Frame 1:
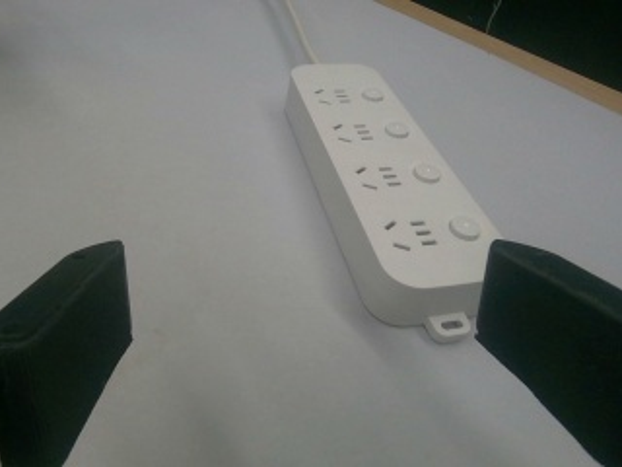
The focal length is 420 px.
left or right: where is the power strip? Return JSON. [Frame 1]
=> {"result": "right"}
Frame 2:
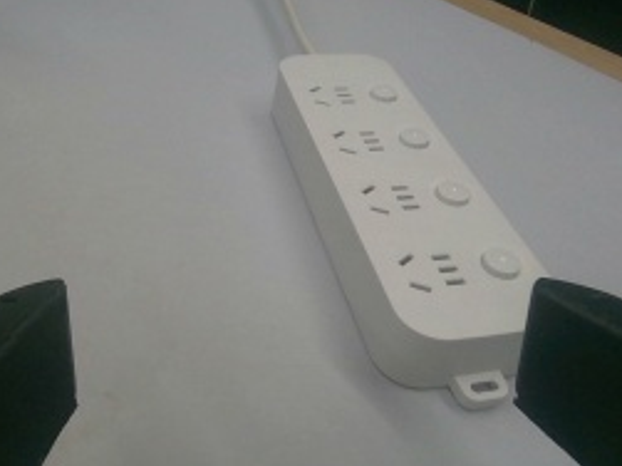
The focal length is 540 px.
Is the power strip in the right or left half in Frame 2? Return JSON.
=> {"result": "right"}
